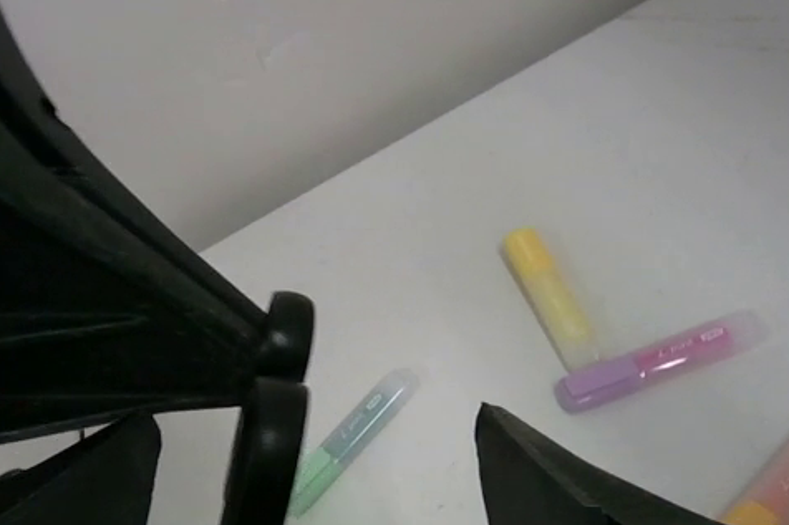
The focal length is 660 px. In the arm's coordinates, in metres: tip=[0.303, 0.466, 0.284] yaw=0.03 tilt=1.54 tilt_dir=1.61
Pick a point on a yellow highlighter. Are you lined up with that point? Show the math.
Yellow highlighter: pixel (559, 313)
Where the gripper would land if lowered straight down: (316, 423)
Offset right in the picture ≈ 0.070 m
Offset up in the picture ≈ 0.191 m
Picture right, in the arm's axes = (cos(yaw), sin(yaw)) = (cos(0.03), sin(0.03)) = (1.000, 0.030)
Picture up, in the arm's axes = (-sin(yaw), cos(yaw)) = (-0.030, 1.000)
Move = offset right × picture right + offset up × picture up = 0.070 × (1.000, 0.030) + 0.191 × (-0.030, 1.000) = (0.064, 0.193) m
New position = tip + move = (0.303, 0.466) + (0.064, 0.193) = (0.367, 0.659) m
Distance to move = √(0.064² + 0.193²) = 0.203 m
Lined up (within 0.02 m)? 0.203 ≥ 0.02, so no
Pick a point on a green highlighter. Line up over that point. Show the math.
Green highlighter: pixel (315, 474)
Where the gripper would land if lowered straight down: (316, 423)
Offset right in the picture ≈ -0.099 m
Offset up in the picture ≈ 0.113 m (measured parallel to the ground, though from here the point appears below the landing spot)
Picture right, in the arm's axes = (cos(yaw), sin(yaw)) = (cos(0.03), sin(0.03)) = (1.000, 0.030)
Picture up, in the arm's axes = (-sin(yaw), cos(yaw)) = (-0.030, 1.000)
Move = offset right × picture right + offset up × picture up = -0.099 × (1.000, 0.030) + 0.113 × (-0.030, 1.000) = (-0.102, 0.110) m
New position = tip + move = (0.303, 0.466) + (-0.102, 0.110) = (0.201, 0.576) m
Distance to move = √((-0.102)² + 0.110²) = 0.150 m
Lined up before the move (within 0.02 m)? 0.150 ≥ 0.02, so no
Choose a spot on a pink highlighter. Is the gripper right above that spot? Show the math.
Pink highlighter: pixel (721, 338)
Where the gripper would land if lowered straight down: (316, 423)
Offset right in the picture ≈ 0.152 m
Offset up in the picture ≈ 0.150 m
Picture right, in the arm's axes = (cos(yaw), sin(yaw)) = (cos(0.03), sin(0.03)) = (1.000, 0.030)
Picture up, in the arm's axes = (-sin(yaw), cos(yaw)) = (-0.030, 1.000)
Move = offset right × picture right + offset up × picture up = 0.152 × (1.000, 0.030) + 0.150 × (-0.030, 1.000) = (0.147, 0.155) m
New position = tip + move = (0.303, 0.466) + (0.147, 0.155) = (0.450, 0.621) m
Distance to move = √(0.147² + 0.155²) = 0.214 m
Lined up (within 0.02 m)? 0.214 ≥ 0.02, so no
